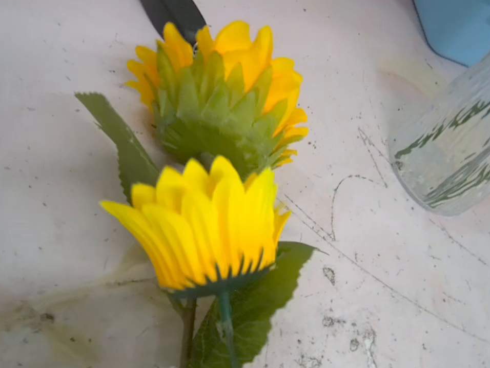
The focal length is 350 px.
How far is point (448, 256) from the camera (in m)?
0.261
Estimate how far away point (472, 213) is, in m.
0.294
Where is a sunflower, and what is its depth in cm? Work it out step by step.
Pixel: (204, 221)
Edges: (148, 256), (276, 186)
Size in pixels = √((276 - 148)² + (256 - 186)²) = 146 px
True size ≈ 4.7 cm
Depth = focal length × true size / size in pixels = 350 × 4.7 / 146 = 11.3 cm
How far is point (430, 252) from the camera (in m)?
0.254
